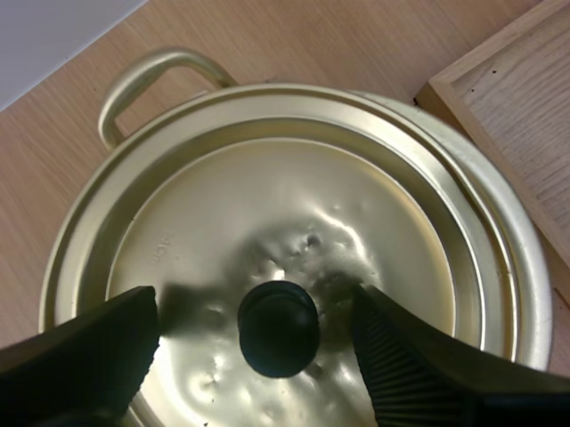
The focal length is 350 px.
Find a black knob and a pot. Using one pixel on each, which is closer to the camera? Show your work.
Black knob: at (278, 318), depth ~ 10.1 cm
Pot: at (305, 186), depth ~ 13.2 cm
Compare the depths: 10.1 < 13.2
Closer: black knob
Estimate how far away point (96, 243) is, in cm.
12.8
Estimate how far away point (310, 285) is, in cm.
12.6
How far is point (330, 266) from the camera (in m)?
0.13
